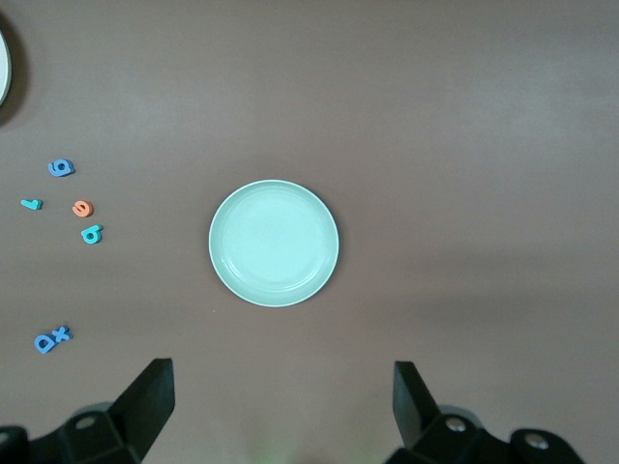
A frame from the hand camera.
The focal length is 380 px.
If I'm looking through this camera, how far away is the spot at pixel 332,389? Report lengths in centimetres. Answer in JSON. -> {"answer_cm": 63.9}
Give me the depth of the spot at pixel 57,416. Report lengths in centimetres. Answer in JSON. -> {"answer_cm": 66.2}
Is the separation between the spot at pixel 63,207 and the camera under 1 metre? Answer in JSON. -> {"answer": true}
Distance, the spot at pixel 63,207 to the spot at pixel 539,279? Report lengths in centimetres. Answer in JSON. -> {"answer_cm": 77.2}
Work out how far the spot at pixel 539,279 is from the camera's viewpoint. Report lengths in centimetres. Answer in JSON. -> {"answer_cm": 59.6}
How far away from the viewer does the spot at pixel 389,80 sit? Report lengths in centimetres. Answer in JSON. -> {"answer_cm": 54.8}
